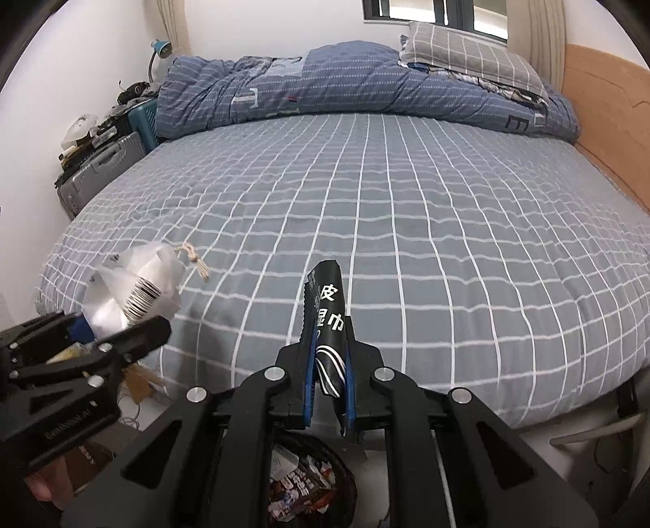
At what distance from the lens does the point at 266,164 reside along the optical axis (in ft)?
1.682

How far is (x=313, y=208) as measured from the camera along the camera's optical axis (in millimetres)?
362

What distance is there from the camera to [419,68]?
2.330ft

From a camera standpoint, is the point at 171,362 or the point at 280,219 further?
the point at 280,219

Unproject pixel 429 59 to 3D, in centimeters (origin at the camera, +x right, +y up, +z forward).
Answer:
(39.2, 81.6, 68.7)

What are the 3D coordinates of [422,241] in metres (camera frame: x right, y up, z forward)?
(0.112, 0.028, 0.291)

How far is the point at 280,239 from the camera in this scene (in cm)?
32.1

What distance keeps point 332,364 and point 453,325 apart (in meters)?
0.172

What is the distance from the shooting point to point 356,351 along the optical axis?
8.6 cm

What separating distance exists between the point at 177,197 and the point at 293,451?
59.2 cm

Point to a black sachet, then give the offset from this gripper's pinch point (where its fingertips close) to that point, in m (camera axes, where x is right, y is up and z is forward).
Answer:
(327, 308), offset (-0.003, 0.019, -0.030)

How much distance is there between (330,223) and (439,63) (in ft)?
3.061

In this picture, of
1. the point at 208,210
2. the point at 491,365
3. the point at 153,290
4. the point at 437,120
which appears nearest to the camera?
the point at 153,290

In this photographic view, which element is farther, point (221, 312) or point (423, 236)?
point (423, 236)

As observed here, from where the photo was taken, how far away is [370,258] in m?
0.277

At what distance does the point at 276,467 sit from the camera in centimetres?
39.5

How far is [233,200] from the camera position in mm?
399

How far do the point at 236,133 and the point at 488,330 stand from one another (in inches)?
37.46
